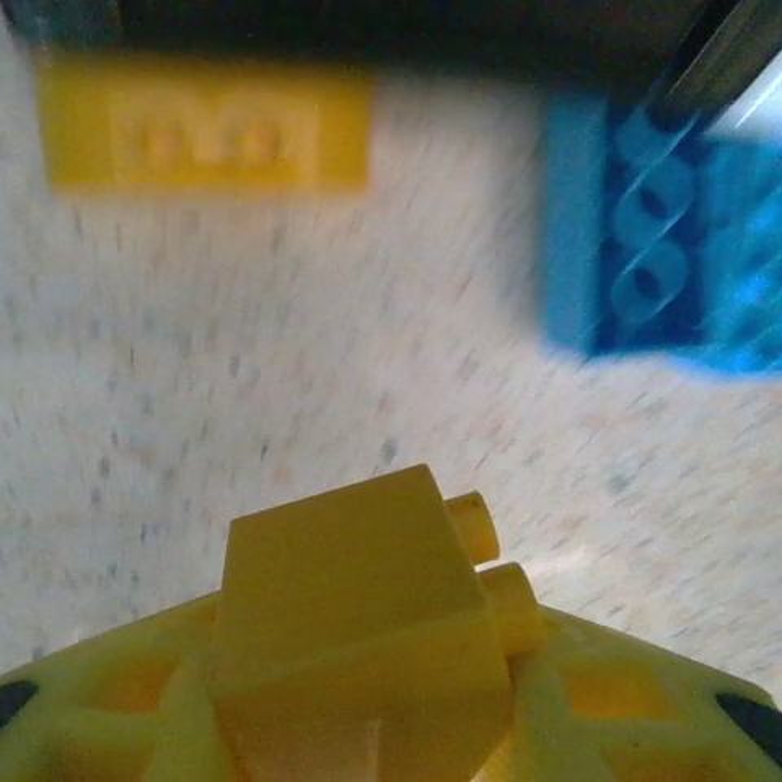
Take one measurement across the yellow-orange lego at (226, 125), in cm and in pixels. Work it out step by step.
Actual size ≈ 5.9 cm
Endpoints: (41, 120), (370, 129)
Size in pixels = √((370 − 41)² + (129 − 120)²) = 329 px
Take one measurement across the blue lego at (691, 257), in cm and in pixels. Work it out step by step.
Actual size ≈ 4.3 cm
Endpoints: (678, 354), (709, 138)
Size in pixels = √((709 − 678)² + (354 − 138)²) = 218 px
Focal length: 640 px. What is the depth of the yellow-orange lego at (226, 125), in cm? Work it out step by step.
Depth = focal length × actual size / size in pixels = 640 × 5.9 / 329 = 11.5 cm
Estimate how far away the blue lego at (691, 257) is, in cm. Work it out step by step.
Depth = focal length × actual size / size in pixels = 640 × 4.3 / 218 = 12.6 cm
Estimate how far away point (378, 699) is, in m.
0.07
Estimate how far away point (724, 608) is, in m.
0.19
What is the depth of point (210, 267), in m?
0.13
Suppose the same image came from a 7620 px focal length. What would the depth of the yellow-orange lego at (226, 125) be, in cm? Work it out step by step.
Depth = focal length × actual size / size in pixels = 7620 × 5.9 / 329 = 136.7 cm
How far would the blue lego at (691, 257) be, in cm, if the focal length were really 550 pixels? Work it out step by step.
Depth = focal length × actual size / size in pixels = 550 × 4.3 / 218 = 10.8 cm
